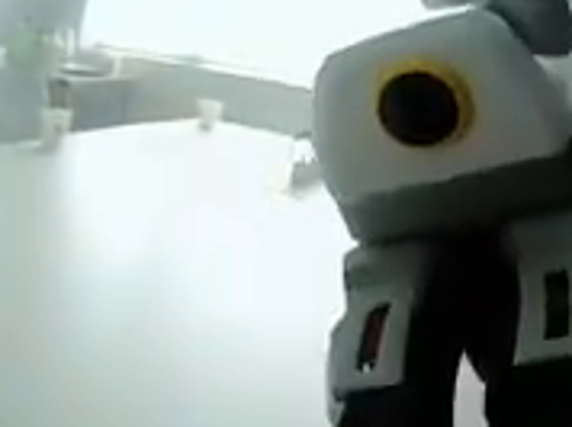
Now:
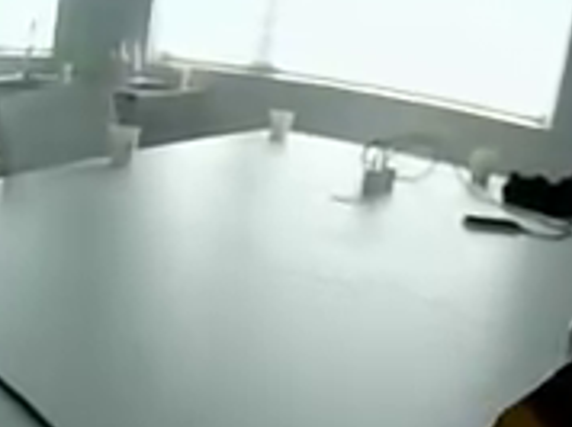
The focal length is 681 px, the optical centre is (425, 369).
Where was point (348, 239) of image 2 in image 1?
[273, 229]
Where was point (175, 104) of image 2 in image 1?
[106, 90]
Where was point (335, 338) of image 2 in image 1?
[262, 323]
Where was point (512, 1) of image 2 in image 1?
out of view
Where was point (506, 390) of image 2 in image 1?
hidden
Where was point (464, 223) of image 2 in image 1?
hidden
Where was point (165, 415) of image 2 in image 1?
[91, 395]
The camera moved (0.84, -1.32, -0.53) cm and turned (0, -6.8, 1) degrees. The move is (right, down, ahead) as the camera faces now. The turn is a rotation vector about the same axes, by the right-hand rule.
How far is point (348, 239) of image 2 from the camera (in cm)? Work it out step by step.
In image 1: (273, 229)
Lens distortion: small
Without the rotation = (273, 229) rotated by (0, 6.8, -1) degrees = (354, 234)
Parallax in x = 354 - 348 = 6 px, too small to triangulate
Depth by eye ≈ 107.5 cm
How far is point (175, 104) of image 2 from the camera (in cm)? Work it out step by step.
In image 1: (106, 90)
Lens distortion: too large to triangulate
Depth by eye ≈ 260.2 cm
